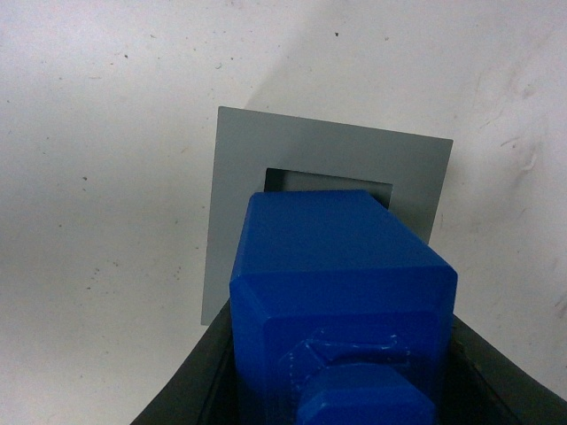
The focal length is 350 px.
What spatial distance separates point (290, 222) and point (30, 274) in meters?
0.199

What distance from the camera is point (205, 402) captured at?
2.37 inches

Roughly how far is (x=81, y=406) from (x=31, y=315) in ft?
0.243

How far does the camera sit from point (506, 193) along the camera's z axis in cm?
22.3

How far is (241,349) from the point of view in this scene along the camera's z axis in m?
0.071

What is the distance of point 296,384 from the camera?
0.068 metres

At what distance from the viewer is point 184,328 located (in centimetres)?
23.2

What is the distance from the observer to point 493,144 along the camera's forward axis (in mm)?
211

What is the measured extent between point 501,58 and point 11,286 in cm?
32.3

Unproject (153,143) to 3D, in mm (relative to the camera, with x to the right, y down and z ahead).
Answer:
(-74, -42, 201)

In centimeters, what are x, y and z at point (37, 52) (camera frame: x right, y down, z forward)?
(-13.2, -8.8, 18.7)

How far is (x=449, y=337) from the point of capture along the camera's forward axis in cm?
7.4

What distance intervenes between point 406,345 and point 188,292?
0.589 feet

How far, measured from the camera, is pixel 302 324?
0.065m

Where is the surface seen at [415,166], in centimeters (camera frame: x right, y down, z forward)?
(5.0, -1.9, 13.2)

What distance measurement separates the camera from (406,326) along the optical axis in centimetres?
6.8

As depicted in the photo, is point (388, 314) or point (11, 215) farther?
point (11, 215)

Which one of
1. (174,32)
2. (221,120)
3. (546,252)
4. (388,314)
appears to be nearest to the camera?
(388,314)

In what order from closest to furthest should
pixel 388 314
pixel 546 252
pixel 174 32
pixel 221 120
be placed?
pixel 388 314
pixel 221 120
pixel 174 32
pixel 546 252

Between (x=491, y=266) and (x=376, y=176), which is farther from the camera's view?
(x=491, y=266)

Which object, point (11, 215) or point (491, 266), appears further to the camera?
point (491, 266)

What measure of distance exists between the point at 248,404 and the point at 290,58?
0.175 meters

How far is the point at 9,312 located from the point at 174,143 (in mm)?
152
